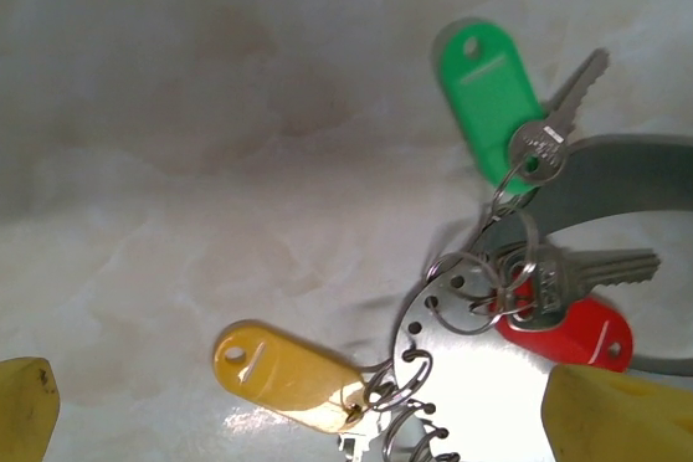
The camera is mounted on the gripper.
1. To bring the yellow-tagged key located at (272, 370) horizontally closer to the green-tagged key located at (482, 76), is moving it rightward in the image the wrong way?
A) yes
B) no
B
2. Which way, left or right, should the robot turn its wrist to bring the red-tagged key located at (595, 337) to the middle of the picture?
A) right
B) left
A
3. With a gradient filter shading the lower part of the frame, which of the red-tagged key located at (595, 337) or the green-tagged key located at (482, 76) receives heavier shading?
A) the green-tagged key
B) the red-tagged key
B
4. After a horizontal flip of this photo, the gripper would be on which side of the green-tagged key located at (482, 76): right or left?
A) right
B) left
A
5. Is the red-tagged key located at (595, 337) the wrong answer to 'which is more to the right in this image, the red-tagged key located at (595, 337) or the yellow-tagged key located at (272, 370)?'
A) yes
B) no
B
